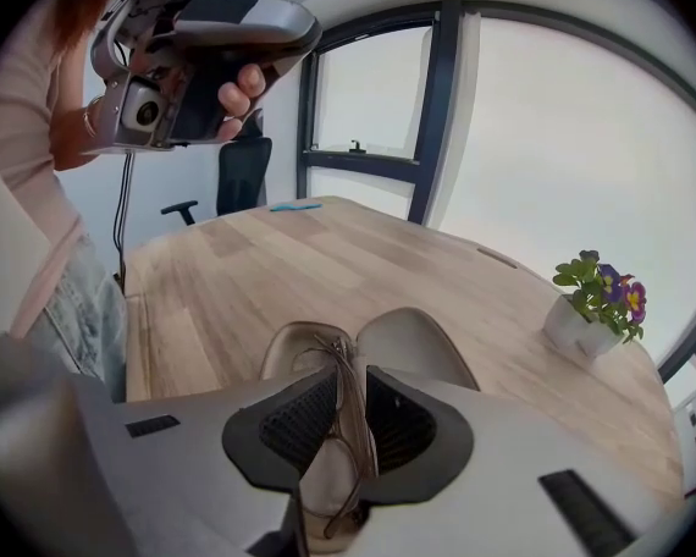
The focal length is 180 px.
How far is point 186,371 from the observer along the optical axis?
13.4 centimetres

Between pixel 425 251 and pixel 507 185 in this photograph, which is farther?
pixel 507 185

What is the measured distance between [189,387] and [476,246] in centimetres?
65.7

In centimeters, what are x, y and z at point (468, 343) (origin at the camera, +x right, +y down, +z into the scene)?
(15.0, 8.2, 19.9)

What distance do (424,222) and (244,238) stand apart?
0.755m

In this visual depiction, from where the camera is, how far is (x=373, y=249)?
14.71 inches

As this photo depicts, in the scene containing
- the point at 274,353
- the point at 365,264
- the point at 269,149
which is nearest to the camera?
the point at 274,353

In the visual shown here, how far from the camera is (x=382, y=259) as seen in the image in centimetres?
34.6

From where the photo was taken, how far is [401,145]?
774mm

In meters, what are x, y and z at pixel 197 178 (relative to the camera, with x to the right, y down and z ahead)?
(-1.002, -0.661, 0.932)

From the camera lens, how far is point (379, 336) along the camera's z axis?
157 mm

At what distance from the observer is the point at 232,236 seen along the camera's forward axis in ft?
1.223

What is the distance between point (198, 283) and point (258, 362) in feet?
0.582

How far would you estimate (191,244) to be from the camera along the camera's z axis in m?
0.332

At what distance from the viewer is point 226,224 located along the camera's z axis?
1.412 ft

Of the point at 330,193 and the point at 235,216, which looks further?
the point at 330,193

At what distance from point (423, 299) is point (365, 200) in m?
0.909

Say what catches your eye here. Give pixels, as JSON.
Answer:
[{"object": "beige glasses case", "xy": [421, 331]}]
